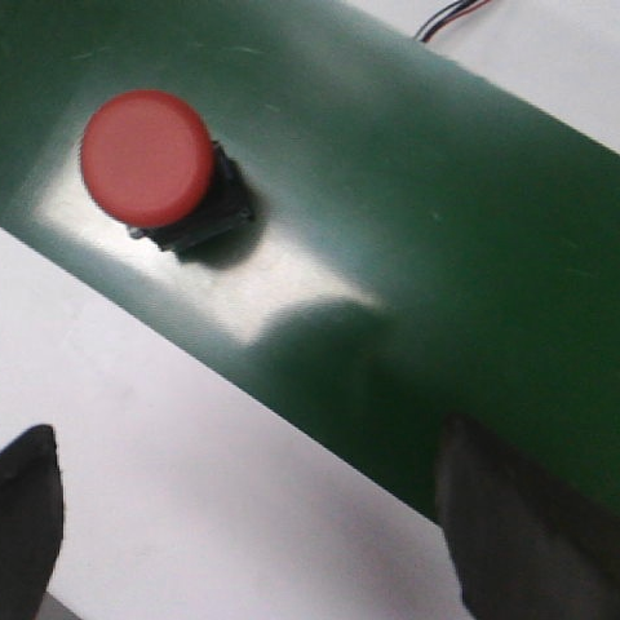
[request] Tell me the along-axis distance from the gripper's tips to the red-capped button. Report lengths in m.
[reply] 0.047
[request] For alignment with the red-capped button, is a left correction of the hand required? Reply YES or NO.
[reply] YES
